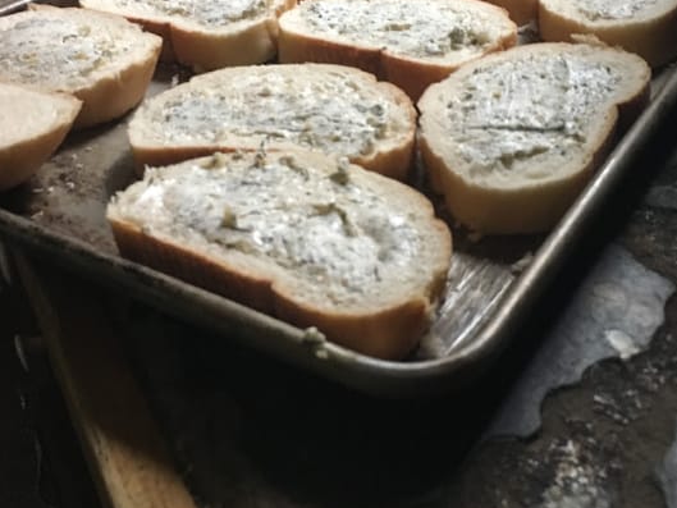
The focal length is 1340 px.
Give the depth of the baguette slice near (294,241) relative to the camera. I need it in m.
0.452
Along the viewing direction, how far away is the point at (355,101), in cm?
54.8
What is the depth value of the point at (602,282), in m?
0.466
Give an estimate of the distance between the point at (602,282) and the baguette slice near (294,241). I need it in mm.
107
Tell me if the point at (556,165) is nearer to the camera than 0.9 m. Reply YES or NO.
YES
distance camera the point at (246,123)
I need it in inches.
21.1
